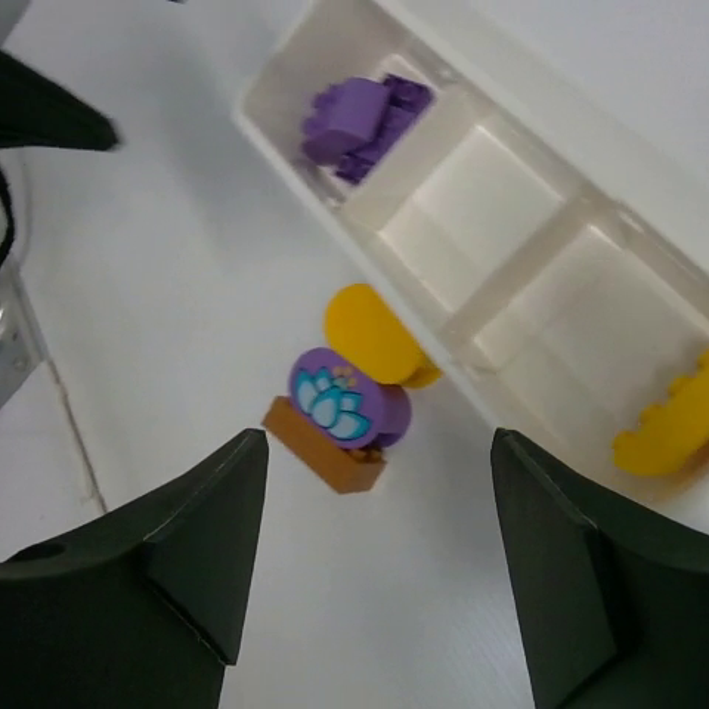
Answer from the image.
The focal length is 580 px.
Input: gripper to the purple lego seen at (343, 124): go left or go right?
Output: left
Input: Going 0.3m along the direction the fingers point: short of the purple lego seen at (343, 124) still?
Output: Nope.
